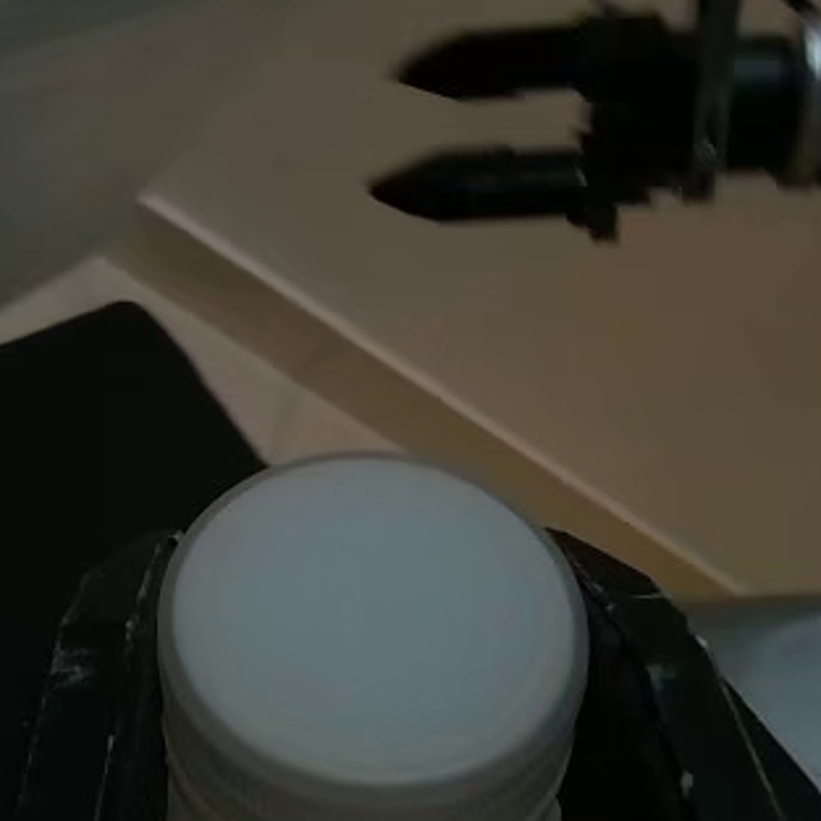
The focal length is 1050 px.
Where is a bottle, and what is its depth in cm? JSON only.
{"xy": [373, 633], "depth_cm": 8.3}
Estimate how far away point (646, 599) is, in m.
0.084
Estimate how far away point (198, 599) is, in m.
0.085
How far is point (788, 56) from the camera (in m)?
0.361
